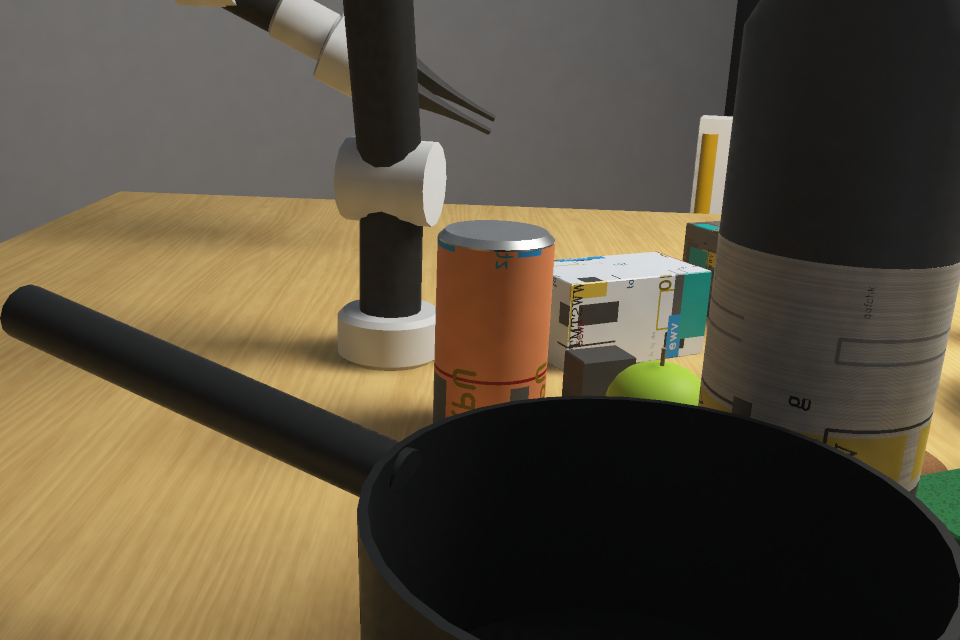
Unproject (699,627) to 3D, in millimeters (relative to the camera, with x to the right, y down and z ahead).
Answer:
(87, 122, 357)

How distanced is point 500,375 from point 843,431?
0.21m

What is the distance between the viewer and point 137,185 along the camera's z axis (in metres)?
3.26

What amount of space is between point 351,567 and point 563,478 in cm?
11.1

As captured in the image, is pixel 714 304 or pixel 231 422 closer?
pixel 231 422

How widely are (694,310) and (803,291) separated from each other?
0.37m

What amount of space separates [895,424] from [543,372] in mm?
223

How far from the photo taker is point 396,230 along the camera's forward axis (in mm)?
614

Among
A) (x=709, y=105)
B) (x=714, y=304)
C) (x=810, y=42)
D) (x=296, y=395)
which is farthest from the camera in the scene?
(x=709, y=105)

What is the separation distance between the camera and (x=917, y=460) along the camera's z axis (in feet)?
1.12

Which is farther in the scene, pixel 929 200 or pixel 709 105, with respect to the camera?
pixel 709 105

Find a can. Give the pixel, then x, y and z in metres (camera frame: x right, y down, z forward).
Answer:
(491,314), at (0.006, -0.003, 0.486)

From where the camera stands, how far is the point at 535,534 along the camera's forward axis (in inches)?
13.94

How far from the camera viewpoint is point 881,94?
0.29 meters

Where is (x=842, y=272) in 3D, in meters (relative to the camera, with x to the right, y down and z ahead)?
(0.123, -0.016, 0.308)

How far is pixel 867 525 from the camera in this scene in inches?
11.61

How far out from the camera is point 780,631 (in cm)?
33.4

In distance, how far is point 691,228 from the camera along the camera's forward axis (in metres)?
0.80
